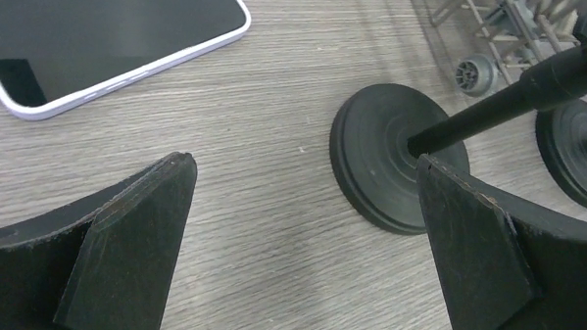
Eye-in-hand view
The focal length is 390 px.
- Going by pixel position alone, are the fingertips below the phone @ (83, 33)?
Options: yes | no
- yes
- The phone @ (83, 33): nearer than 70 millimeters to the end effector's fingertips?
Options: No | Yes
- No
